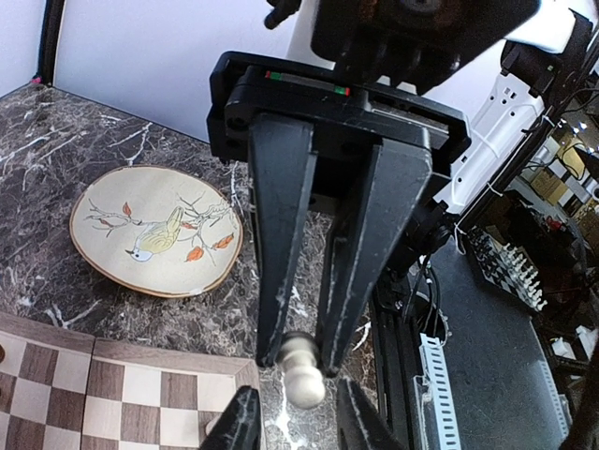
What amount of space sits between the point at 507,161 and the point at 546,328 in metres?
0.407

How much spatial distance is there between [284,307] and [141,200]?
333 mm

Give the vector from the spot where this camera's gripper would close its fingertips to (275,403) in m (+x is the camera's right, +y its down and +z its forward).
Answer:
(-0.017, 0.113, 0.179)

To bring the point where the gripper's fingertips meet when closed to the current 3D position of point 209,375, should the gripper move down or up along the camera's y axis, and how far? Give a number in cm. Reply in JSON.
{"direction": "down", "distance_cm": 7.0}

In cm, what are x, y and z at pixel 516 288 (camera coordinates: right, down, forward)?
(53.7, 14.8, 63.0)

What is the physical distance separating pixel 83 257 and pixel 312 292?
26.6cm

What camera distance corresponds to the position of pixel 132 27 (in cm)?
48.0

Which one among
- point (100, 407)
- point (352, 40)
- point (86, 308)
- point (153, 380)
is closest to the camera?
point (352, 40)

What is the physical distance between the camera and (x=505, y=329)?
52.4 centimetres

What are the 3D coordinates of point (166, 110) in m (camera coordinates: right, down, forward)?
(-0.250, -0.231, 0.581)

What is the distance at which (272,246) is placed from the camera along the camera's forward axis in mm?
93

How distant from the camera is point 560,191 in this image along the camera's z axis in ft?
11.173

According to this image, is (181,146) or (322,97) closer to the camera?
(322,97)

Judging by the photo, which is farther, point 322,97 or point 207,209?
point 207,209

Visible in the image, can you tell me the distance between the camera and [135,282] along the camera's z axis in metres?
0.275

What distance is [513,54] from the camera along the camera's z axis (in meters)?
0.292

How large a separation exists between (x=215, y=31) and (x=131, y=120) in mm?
216

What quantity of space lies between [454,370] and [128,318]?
42.2cm

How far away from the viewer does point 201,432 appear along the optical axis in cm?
20.4

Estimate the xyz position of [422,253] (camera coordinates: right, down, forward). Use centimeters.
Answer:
(18.5, 3.9, 42.7)

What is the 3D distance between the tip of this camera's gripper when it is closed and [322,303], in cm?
3.2

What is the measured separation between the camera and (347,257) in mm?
96

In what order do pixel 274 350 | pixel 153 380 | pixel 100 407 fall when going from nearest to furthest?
1. pixel 274 350
2. pixel 100 407
3. pixel 153 380

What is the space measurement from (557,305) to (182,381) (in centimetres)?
330.3

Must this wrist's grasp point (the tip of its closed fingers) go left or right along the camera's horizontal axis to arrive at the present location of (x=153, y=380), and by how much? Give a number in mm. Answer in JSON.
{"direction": "left", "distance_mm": 111}

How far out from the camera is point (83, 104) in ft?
1.545

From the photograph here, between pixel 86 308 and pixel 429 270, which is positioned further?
pixel 429 270
